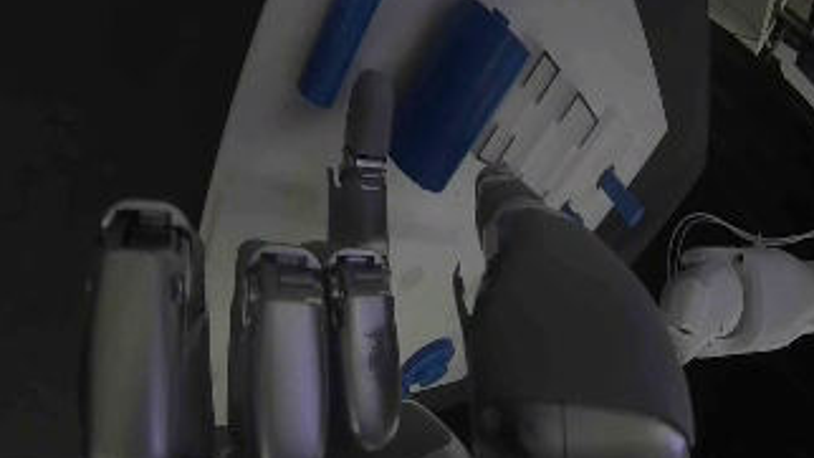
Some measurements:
open gripper how much for the cylinder, in inches?
around 1.3 inches
